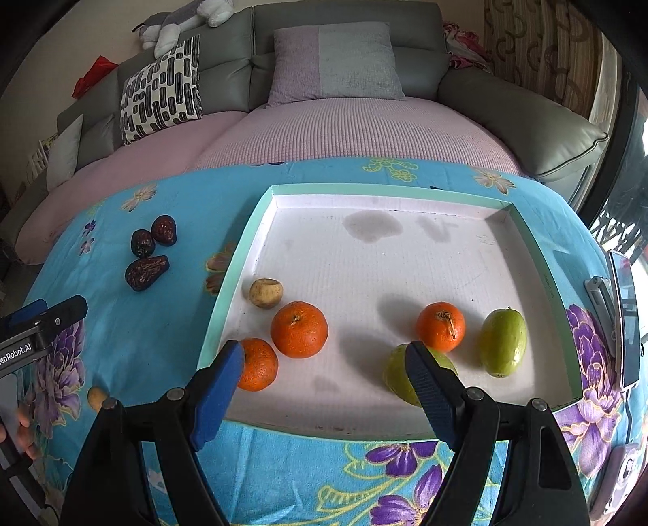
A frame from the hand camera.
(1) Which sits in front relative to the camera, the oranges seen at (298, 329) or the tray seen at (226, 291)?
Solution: oranges
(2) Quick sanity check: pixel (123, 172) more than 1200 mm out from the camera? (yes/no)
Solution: No
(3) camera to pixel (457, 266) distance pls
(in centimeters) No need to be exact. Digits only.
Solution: 21
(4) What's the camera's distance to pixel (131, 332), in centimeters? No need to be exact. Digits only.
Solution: 19
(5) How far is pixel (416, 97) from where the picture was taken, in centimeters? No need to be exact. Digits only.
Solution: 66
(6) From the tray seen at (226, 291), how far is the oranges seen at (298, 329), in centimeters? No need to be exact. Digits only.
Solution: 7
